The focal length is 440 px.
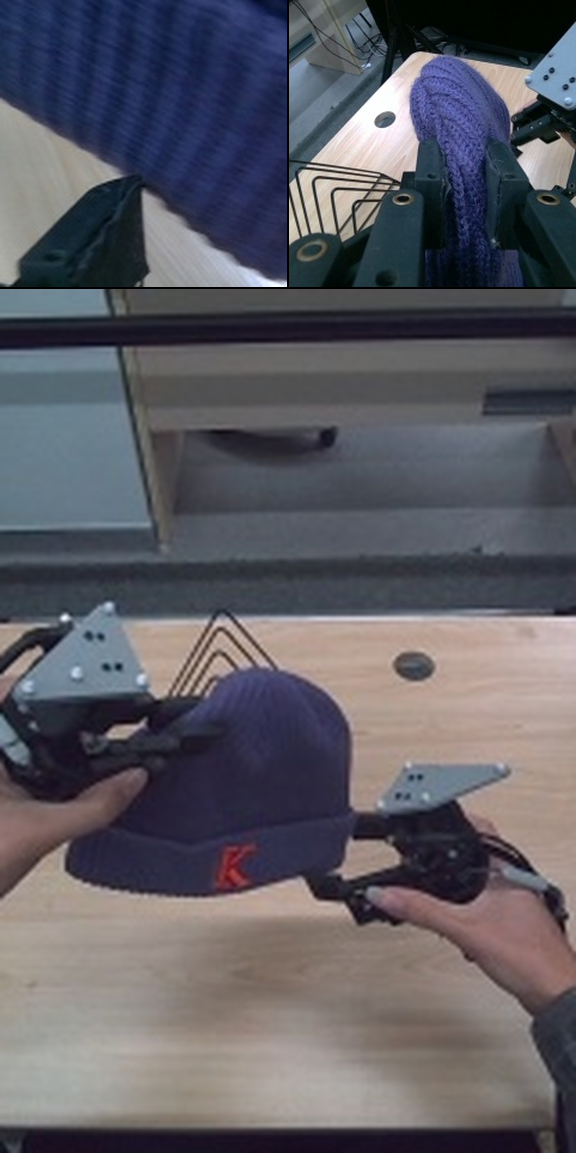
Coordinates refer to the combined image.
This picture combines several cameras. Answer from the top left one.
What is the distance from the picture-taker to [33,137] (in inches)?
14.45

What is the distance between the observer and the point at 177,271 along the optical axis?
24.3 cm

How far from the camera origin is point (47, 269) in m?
0.068

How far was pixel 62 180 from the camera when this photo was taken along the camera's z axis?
1.063 feet

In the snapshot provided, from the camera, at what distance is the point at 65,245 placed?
7.4 cm

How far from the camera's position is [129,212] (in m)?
0.090

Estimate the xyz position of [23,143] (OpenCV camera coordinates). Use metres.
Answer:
(-0.087, 0.001, 0.366)

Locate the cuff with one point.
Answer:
(231,62)

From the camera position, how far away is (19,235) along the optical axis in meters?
0.301

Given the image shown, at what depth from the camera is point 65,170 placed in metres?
0.329
